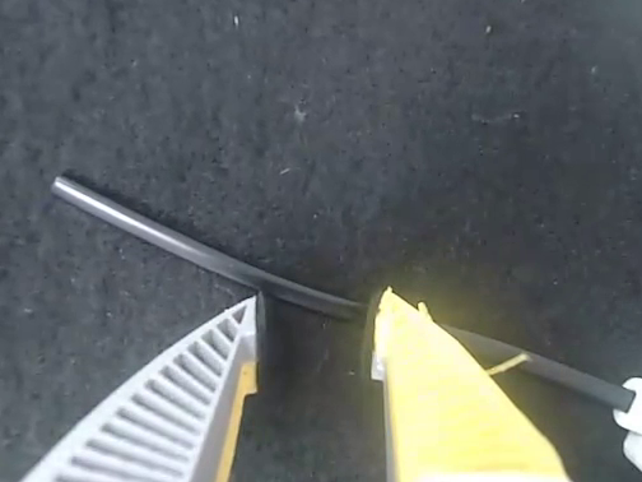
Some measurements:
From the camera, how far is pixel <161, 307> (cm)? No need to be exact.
The z-distance from the camera to pixel <161, 307> is 12 cm.
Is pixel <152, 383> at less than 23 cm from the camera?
yes
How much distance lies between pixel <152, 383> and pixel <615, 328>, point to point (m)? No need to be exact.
Going straight from pixel <152, 383> to pixel <615, 328> covers 0.10 m.
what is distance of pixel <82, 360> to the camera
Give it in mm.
Pixel <82, 360> sits 124 mm from the camera.
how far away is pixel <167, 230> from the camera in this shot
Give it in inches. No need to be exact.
Pixel <167, 230> is at a depth of 5 in.
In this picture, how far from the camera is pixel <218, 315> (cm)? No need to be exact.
Looking through the camera, pixel <218, 315> is about 11 cm away.
